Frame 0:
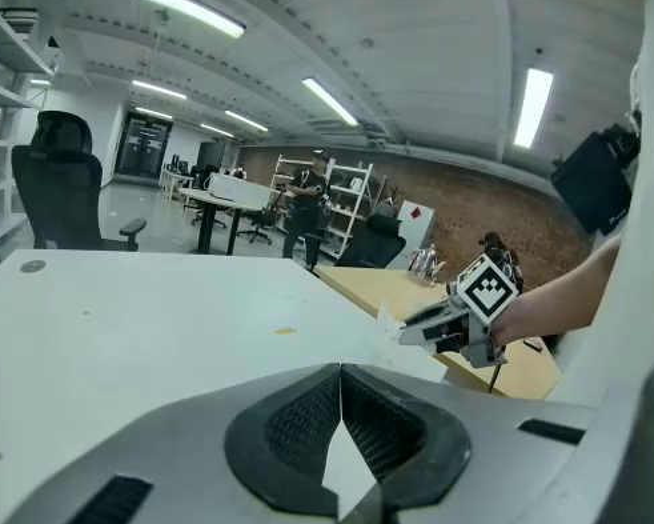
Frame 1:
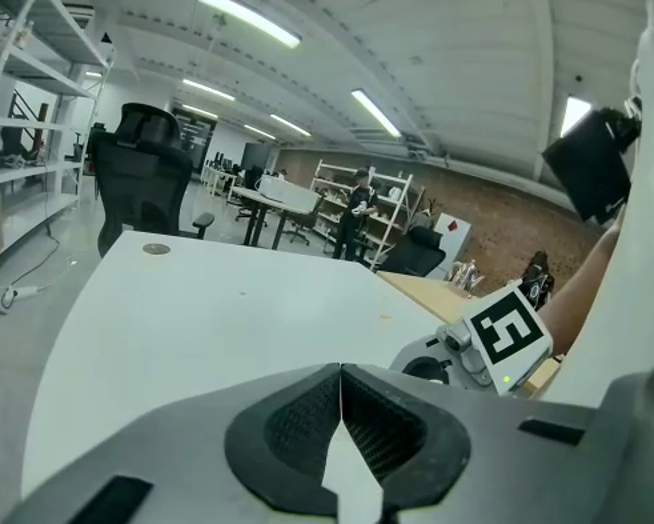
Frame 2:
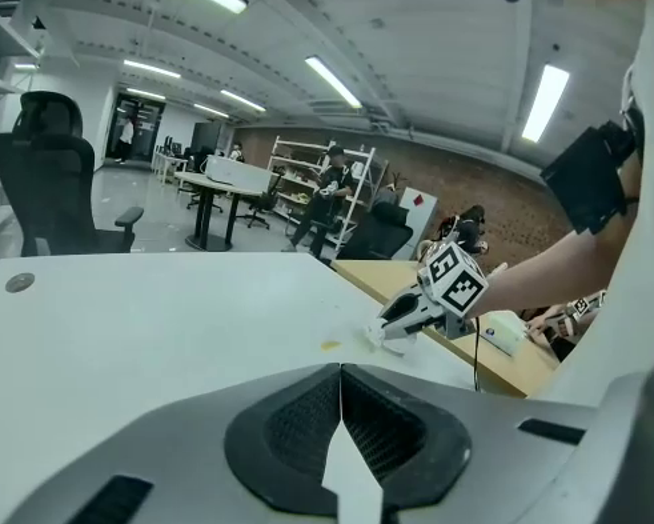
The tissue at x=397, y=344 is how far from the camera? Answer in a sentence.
The range from the camera to the tissue at x=397, y=344 is 0.33 m.
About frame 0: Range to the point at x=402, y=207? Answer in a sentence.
The photo places the point at x=402, y=207 at a depth of 3.08 m.
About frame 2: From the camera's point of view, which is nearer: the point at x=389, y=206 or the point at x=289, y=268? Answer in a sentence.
For the point at x=389, y=206 versus the point at x=289, y=268, closer to the camera is the point at x=289, y=268.
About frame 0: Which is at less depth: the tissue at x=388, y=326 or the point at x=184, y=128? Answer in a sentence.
Of the tissue at x=388, y=326 and the point at x=184, y=128, the one in front from the camera's view is the tissue at x=388, y=326.
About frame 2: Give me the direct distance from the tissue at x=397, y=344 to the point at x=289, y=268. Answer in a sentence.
The distance from the tissue at x=397, y=344 to the point at x=289, y=268 is 0.33 m.
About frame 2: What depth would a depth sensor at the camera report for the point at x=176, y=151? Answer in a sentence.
The depth at the point at x=176, y=151 is 4.14 m.
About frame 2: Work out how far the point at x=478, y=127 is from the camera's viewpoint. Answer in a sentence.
The point at x=478, y=127 appears at a camera distance of 2.30 m.
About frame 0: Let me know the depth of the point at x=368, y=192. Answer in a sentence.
The estimated depth of the point at x=368, y=192 from the camera is 3.75 m.
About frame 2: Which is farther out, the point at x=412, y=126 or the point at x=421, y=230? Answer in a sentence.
Comparing the point at x=412, y=126 with the point at x=421, y=230, the object at greater depth is the point at x=412, y=126.
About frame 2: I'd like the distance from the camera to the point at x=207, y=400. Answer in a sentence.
Looking through the camera, the point at x=207, y=400 is about 0.06 m away.
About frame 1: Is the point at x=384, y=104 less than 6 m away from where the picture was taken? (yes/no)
yes
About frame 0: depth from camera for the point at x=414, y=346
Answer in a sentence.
The range from the camera to the point at x=414, y=346 is 0.29 m.
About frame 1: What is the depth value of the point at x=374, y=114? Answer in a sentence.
Judging by eye, the point at x=374, y=114 is 2.63 m from the camera.
